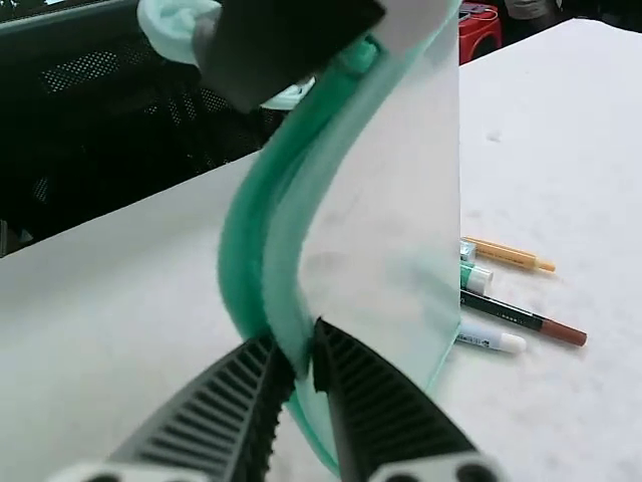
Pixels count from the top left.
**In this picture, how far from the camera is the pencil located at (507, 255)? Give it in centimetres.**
Around 32.8cm

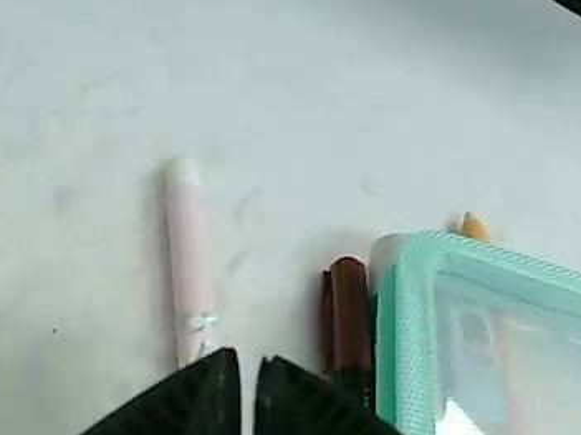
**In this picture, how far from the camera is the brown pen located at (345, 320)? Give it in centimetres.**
Around 22.4cm

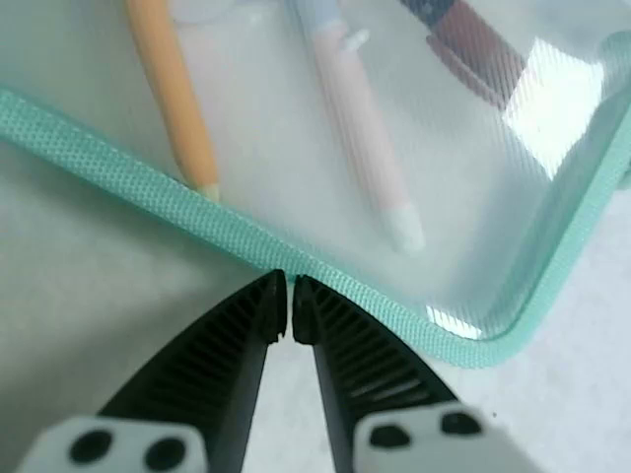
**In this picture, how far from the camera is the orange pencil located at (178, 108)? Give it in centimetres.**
Around 15.1cm

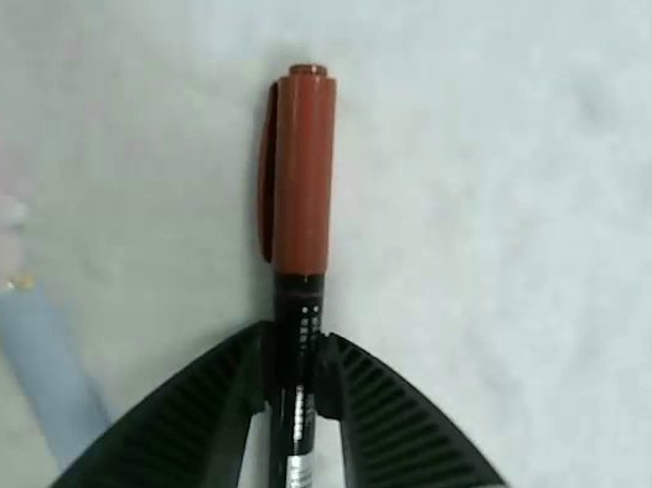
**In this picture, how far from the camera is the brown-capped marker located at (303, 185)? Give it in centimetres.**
Around 12.0cm

